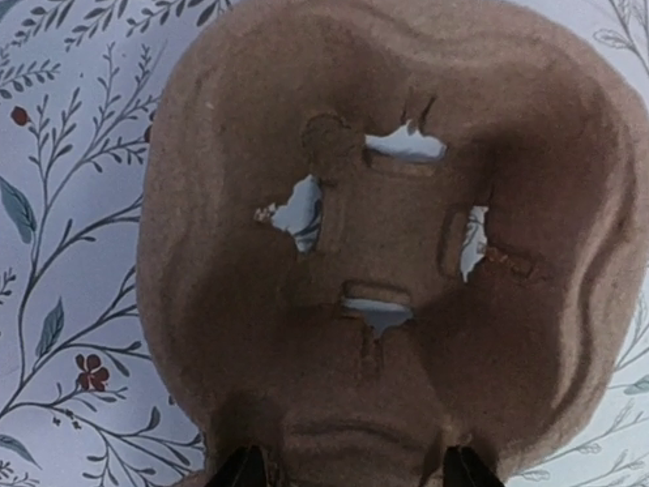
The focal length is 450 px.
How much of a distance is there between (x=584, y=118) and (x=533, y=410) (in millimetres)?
63

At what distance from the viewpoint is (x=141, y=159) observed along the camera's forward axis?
5.11 inches

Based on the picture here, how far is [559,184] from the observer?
88 millimetres

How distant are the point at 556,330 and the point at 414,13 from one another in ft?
0.228

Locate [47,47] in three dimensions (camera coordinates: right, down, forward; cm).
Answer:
(-10.0, -6.9, 12.8)

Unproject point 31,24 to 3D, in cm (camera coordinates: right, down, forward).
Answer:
(-11.0, -8.1, 12.8)

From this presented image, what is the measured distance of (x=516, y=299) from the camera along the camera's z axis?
0.316ft

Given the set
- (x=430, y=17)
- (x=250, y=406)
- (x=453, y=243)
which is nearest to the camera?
(x=430, y=17)

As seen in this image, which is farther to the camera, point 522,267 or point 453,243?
point 453,243

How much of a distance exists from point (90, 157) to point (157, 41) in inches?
1.70

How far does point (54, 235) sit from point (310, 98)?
0.103 meters

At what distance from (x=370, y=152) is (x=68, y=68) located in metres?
0.107

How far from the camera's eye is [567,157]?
0.085 m

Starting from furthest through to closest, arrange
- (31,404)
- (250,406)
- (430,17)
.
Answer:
(31,404) → (250,406) → (430,17)

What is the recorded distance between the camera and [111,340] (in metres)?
0.140

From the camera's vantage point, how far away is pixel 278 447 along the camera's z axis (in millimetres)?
91

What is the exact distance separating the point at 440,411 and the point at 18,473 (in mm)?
197

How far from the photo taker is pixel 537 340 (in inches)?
3.45

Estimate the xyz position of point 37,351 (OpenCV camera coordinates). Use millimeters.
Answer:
(-112, 41, 145)

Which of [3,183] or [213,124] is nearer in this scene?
[213,124]

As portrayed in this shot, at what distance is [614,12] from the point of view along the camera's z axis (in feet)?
0.351

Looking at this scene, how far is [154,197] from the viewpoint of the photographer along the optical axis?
0.274ft

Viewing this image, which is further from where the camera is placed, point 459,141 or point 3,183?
point 3,183
